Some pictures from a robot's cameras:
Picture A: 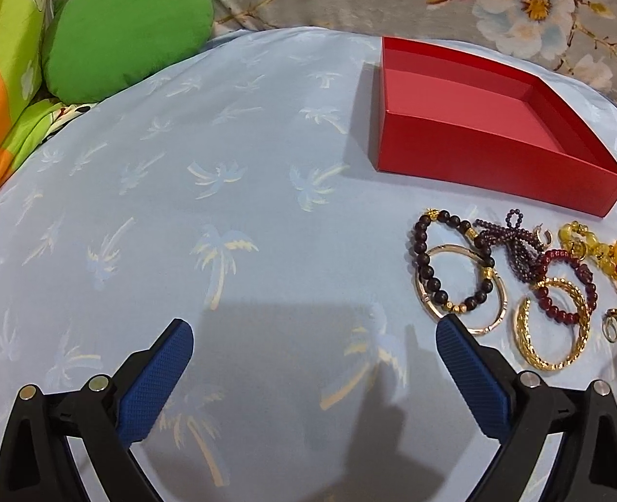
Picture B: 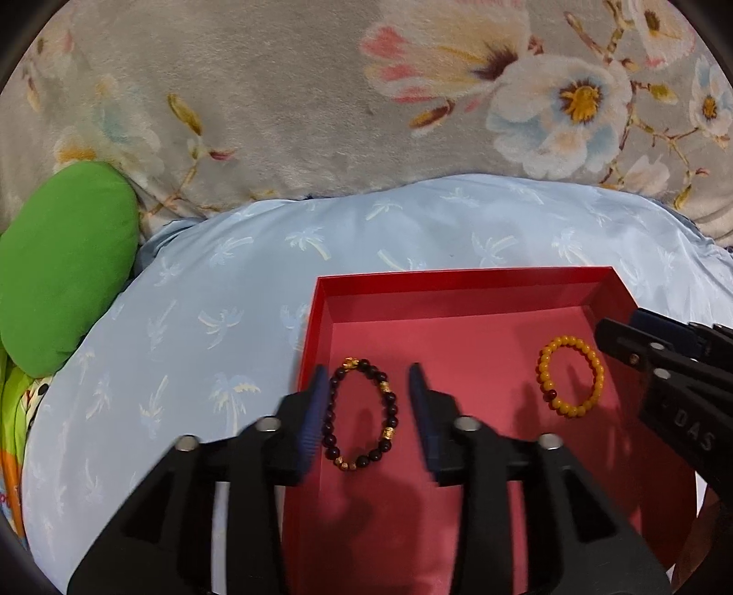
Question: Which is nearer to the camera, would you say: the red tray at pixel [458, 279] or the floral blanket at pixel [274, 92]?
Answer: Going with the red tray.

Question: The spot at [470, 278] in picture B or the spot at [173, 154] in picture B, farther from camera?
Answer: Farther: the spot at [173, 154] in picture B

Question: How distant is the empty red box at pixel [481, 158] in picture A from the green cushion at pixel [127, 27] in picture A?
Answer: They're about 52.4 cm apart.

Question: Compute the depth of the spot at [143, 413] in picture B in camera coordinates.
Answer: Its depth is about 16.7 cm.

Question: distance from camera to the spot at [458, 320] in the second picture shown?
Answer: Roughly 20.6 cm.

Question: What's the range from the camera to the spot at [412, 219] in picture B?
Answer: It's 27.0 cm away.

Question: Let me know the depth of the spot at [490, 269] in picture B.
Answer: 17.5 cm.

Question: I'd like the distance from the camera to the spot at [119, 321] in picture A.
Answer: Somewhere near 14.5 cm.

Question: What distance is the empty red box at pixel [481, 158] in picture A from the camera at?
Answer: I'd estimate 17.5 cm.

